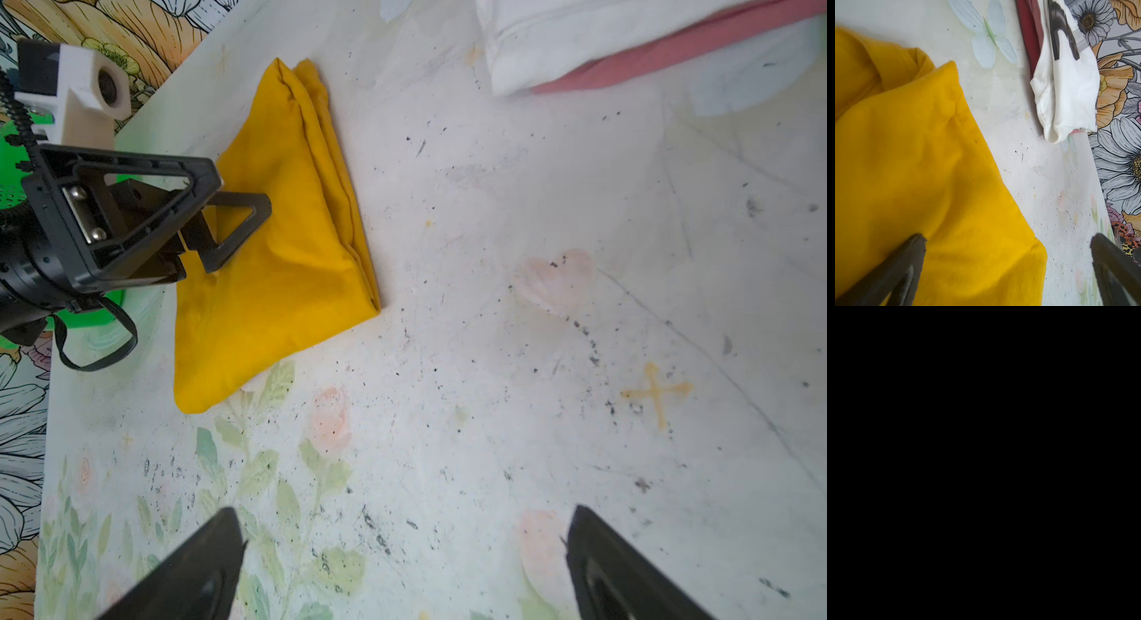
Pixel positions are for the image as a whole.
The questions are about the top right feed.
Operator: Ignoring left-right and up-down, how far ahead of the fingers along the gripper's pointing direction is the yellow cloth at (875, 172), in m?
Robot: 0.008 m.
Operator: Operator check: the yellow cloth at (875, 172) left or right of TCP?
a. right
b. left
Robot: b
